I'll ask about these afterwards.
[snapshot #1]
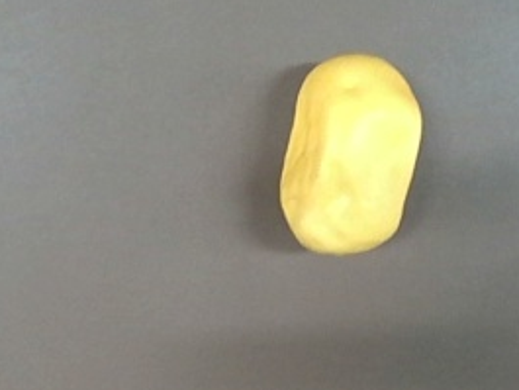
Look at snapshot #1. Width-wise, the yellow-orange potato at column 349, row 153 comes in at 6 cm.
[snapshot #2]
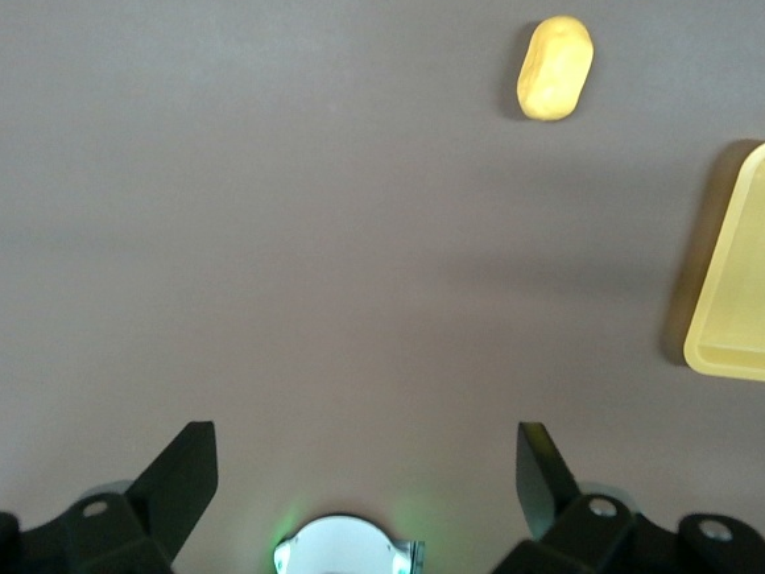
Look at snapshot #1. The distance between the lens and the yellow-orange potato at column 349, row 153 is 34 cm.
